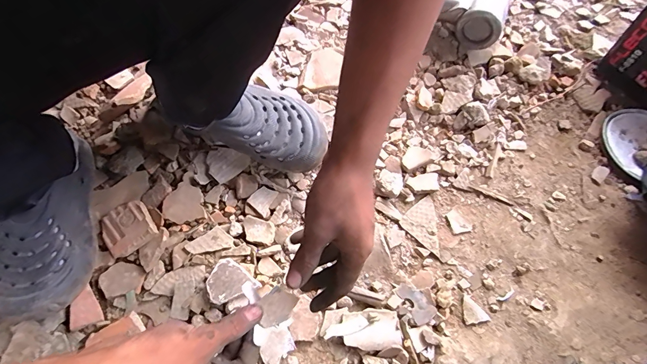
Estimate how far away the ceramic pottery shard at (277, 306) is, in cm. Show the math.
Opposite edges: (259, 324), (295, 294)
True size ≈ 4.8 cm
Size in pixels = sqrt((295 - 259)^2 + (324 - 294)^2) = 47 px
Focal length ≈ 340 px
Distance from the camera = focal length * true size / size in pixels = 340 * 4.8 / 47 = 34.7 cm
